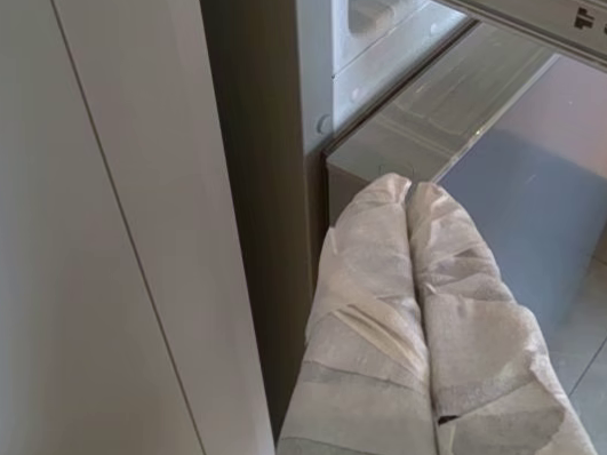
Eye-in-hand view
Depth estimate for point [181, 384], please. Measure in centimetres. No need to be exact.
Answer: about 42 centimetres
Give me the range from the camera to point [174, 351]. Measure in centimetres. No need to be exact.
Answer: about 40 centimetres
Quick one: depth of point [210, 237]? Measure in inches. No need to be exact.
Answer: about 15 inches
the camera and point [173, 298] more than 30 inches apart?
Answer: no
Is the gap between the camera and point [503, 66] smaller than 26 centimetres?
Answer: no
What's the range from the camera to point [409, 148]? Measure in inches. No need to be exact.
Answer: about 15 inches
